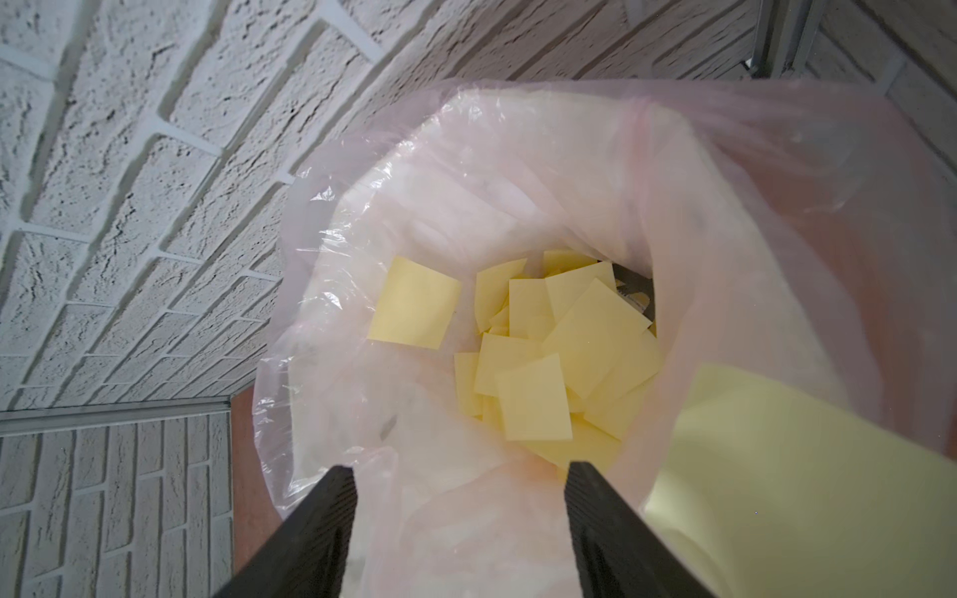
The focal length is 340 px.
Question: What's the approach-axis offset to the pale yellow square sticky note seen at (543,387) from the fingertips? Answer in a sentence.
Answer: The forward distance from the fingertips along the approach axis to the pale yellow square sticky note seen at (543,387) is 143 millimeters.

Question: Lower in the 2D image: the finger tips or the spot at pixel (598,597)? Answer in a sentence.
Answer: The spot at pixel (598,597) is lower in the 2D image.

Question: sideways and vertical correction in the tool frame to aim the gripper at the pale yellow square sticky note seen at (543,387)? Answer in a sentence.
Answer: To line the gripper up with the pale yellow square sticky note seen at (543,387) in its own frame, it should move 60 millimeters to the right and 90 millimeters down.

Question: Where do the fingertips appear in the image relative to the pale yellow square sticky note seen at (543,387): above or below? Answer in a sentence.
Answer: The fingertips appear below the pale yellow square sticky note seen at (543,387) in the image.

